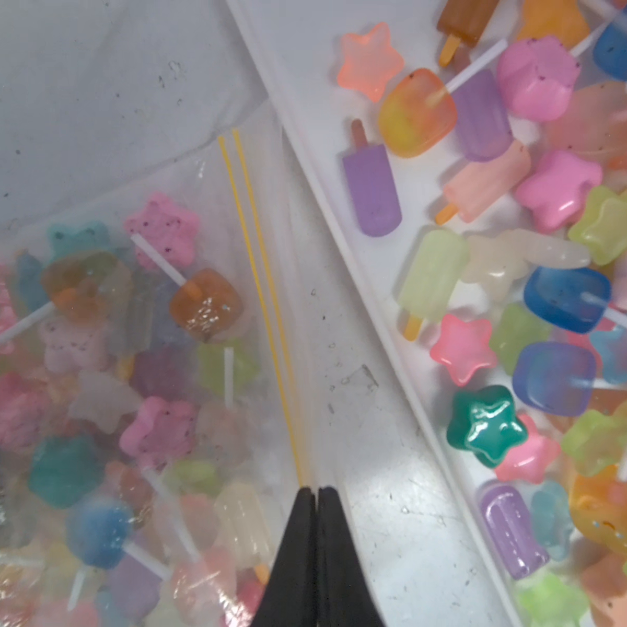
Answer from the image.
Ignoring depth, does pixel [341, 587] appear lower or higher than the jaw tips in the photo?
In the photo, pixel [341, 587] appears lower than the jaw tips.
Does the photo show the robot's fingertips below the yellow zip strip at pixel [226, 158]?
Yes.
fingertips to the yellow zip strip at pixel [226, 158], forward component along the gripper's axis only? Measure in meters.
The yellow zip strip at pixel [226, 158]: 0.07 m.
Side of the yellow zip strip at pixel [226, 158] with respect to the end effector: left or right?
Confirmed: left.
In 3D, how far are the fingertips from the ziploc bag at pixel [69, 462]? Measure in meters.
0.09 m away.
